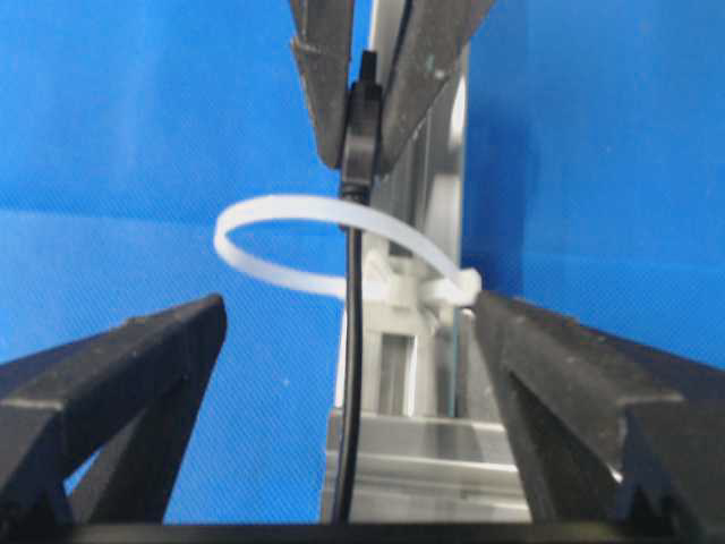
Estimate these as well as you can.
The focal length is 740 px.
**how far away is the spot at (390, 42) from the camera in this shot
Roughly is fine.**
Looking through the camera, the spot at (390, 42) is about 9 inches away.

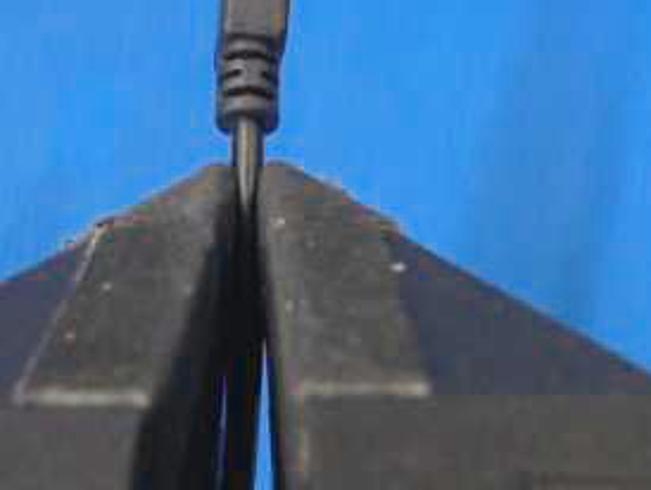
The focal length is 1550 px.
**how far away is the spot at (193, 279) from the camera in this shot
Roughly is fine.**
Looking through the camera, the spot at (193, 279) is about 4 inches away.

